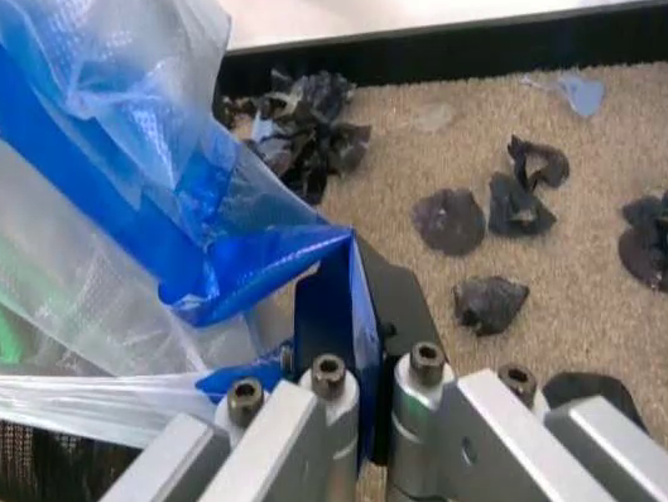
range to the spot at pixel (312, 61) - 49.8 centimetres
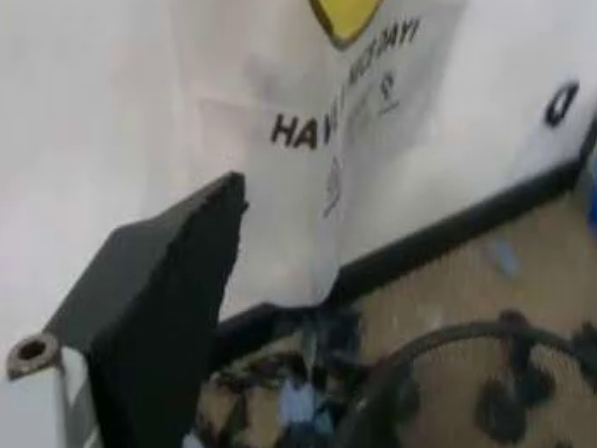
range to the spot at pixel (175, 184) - 45.0 centimetres
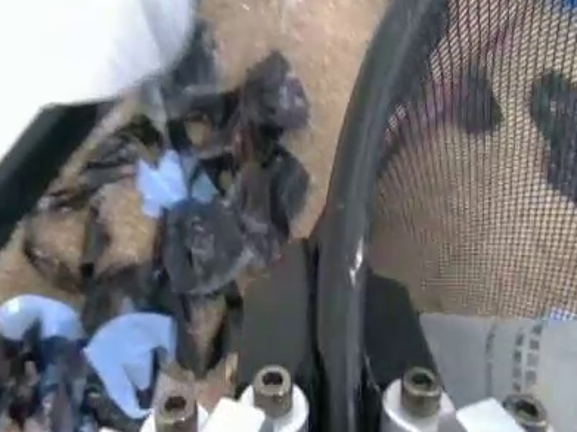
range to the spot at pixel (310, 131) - 42.3 centimetres
